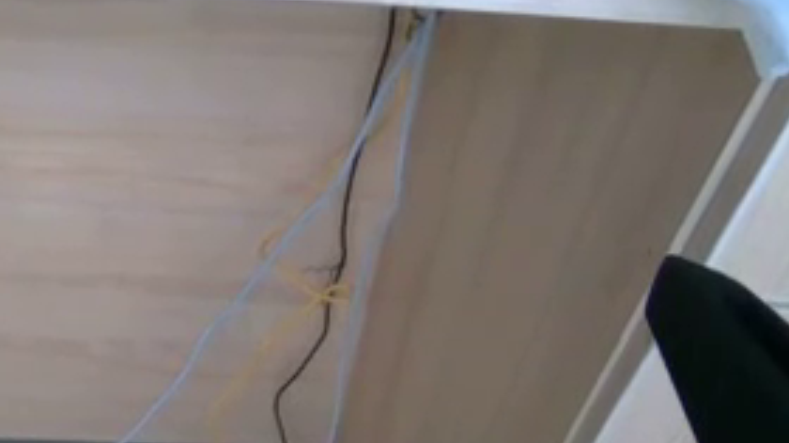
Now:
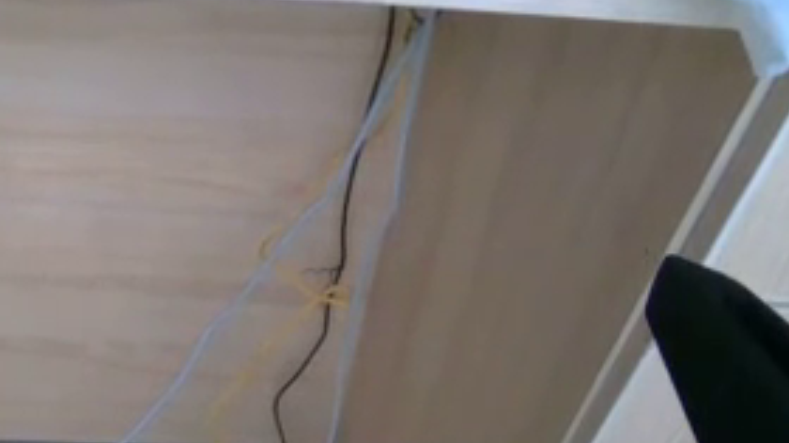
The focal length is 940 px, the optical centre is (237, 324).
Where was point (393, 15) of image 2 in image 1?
[393, 15]
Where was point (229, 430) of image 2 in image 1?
[230, 428]
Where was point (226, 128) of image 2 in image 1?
[226, 126]
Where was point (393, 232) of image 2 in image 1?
[393, 231]
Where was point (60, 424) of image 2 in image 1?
[60, 423]
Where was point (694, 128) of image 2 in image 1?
[696, 128]
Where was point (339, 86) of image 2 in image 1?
[339, 84]
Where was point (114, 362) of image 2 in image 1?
[114, 361]
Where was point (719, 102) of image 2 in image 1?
[722, 103]
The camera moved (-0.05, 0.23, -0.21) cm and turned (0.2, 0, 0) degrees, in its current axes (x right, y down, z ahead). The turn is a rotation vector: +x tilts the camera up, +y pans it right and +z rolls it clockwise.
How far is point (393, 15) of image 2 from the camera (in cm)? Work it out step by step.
Same point in image 1: (393, 15)
Lens distortion: small
With the camera's turn undone = (393, 15) rotated by (-0.2, 0, 0) degrees = (393, 19)
Parallax in y = 19 - 15 = 4 px, too small to triangulate
Depth by eye ≈ 86.9 cm
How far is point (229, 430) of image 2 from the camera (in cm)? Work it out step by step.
Same point in image 1: (230, 428)
Lens distortion: small
With the camera's turn undone = (230, 428) rotated by (-0.2, 0, 0) degrees = (230, 431)
Parallax in x = 230 - 229 = 1 px, too small to triangulate
Depth by eye ≈ 129.6 cm
